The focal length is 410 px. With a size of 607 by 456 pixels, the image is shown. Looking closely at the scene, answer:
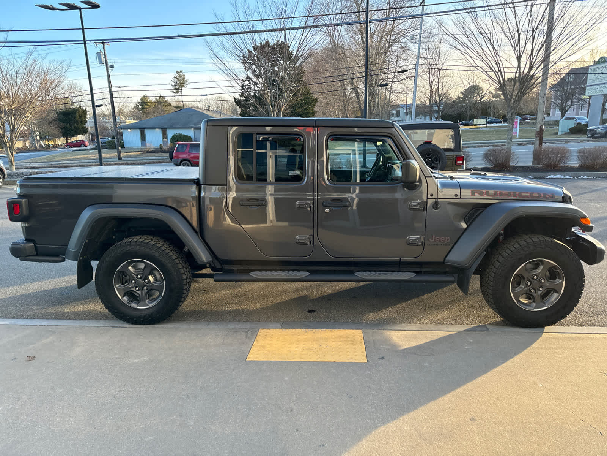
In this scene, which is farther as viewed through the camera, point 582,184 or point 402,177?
point 582,184

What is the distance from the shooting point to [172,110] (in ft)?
262

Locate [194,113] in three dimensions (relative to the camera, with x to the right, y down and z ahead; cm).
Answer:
(-1327, -1392, 4922)

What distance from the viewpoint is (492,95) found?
55.8m

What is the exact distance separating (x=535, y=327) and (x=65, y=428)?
3.79 meters

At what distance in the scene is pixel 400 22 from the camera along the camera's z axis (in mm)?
31422

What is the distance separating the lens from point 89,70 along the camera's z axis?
21.8 m

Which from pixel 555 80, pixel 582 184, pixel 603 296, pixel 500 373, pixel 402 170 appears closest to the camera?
pixel 500 373

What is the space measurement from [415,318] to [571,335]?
4.36 feet

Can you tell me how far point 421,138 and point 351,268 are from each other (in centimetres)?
700

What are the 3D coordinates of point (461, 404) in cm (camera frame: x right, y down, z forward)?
(104, 116, 267)

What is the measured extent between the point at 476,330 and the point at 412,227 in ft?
3.63

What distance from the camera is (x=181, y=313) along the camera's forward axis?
421cm

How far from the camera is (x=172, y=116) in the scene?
161 feet

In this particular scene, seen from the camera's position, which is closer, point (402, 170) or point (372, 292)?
point (402, 170)

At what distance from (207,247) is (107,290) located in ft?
3.31

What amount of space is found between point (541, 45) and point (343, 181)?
15.5m

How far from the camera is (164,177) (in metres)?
3.96

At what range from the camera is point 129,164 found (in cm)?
2691

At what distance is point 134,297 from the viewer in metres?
3.94

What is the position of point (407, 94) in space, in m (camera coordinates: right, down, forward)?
(9.48, -12.15, 37.09)

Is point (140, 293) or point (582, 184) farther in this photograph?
point (582, 184)

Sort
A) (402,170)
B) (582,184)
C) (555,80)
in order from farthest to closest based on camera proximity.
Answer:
1. (555,80)
2. (582,184)
3. (402,170)
